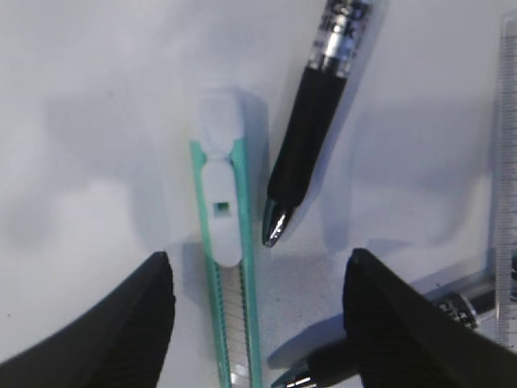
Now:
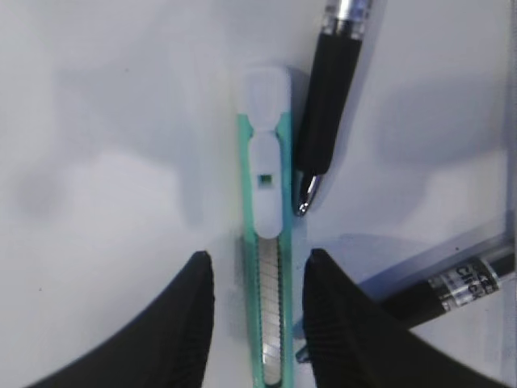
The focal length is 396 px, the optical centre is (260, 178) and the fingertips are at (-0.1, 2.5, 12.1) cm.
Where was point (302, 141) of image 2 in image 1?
[278, 171]
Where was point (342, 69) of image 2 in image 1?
[325, 104]
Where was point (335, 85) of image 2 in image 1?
[317, 119]
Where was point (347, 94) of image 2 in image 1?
[328, 129]
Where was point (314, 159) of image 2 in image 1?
[289, 190]
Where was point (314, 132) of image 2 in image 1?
[291, 164]
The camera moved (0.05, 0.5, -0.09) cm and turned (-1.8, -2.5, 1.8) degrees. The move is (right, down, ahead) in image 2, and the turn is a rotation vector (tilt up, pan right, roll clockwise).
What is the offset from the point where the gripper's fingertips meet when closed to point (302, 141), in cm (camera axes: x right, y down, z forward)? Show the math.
In image 1: (278, 171)
Lens distortion: small
Corrected for the turn = (278, 171) rotated by (1.8, 2.5, -1.8) degrees = (295, 158)
Parallax in y = 158 - 141 = 17 px
Pixels from centre = 158 - 178 = -20 px
Depth = (focal length * move down - pixels from centre * move ahead) / parallax = (396 * 0.5 - (-20) * (-0.09)) / 17 = (198 - 1.8) / 17 = 196.2 / 17 = 11.5 cm
Right of the camera = (x - centre x) * depth / focal length = (302 - 260) * 11.5 / 396 = 1.2 cm
Down from the camera = (y - centre y) * depth / focal length = (141 - 178) * 11.5 / 396 = -1.1 cm
Offset = (right, down, depth) - fingertips = (1.2, -1.1, 11.5) - (-0.1, 2.5, 12.1) = (1.3, -3.6, -0.6) cm
Would closing now pinch that exact spot? no
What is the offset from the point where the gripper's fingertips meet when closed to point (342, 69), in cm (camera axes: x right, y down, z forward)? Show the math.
In image 1: (325, 104)
Lens distortion: small
Corrected for the turn = (325, 104) rotated by (1.8, 2.5, -1.8) degrees = (341, 88)
Parallax in y = 88 - 69 = 19 px
Pixels from centre = 88 - 178 = -90 px
Depth = (focal length * move down - pixels from centre * move ahead) / parallax = (396 * 0.5 - (-90) * (-0.09)) / 19 = (198 - 8.1) / 19 = 189.9 / 19 = 10.0 cm
Right of the camera = (x - centre x) * depth / focal length = (342 - 260) * 10.0 / 396 = 2.1 cm
Down from the camera = (y - centre y) * depth / focal length = (69 - 178) * 10.0 / 396 = -2.8 cm
Offset = (right, down, depth) - fingertips = (2.1, -2.8, 10.0) - (-0.1, 2.5, 12.1) = (2.2, -5.3, -2.1) cm
Would closing now pinch that exact spot? no
